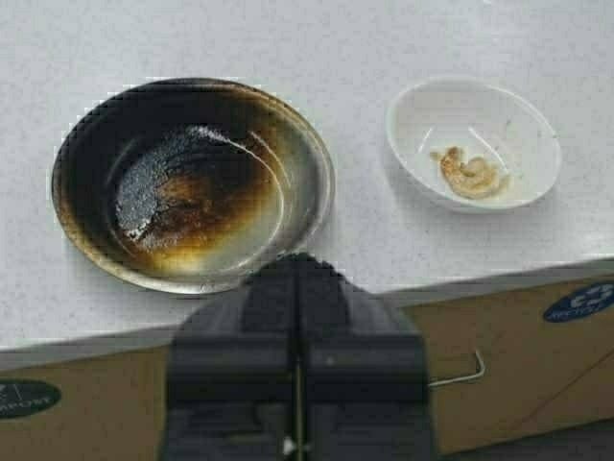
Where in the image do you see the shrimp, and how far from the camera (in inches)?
column 470, row 173, 21.8 in
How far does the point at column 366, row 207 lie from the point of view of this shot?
The depth is 20.4 in.
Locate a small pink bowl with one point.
I don't see a small pink bowl.
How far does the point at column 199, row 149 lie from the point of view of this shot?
20.6 in.
